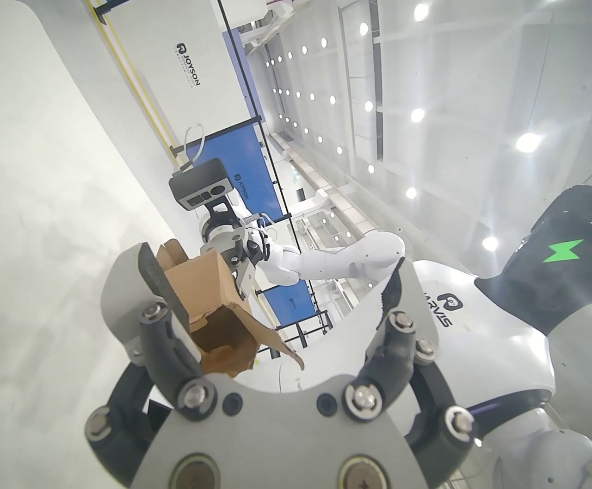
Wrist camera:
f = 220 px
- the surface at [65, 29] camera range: 131 cm.
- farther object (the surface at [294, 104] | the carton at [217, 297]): The surface at [294, 104].
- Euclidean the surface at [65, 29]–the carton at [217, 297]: 244 cm.
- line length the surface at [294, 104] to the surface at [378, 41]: 341 cm.
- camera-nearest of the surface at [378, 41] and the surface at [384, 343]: The surface at [384, 343].
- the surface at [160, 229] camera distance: 61 cm.
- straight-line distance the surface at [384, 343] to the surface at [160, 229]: 66 cm.
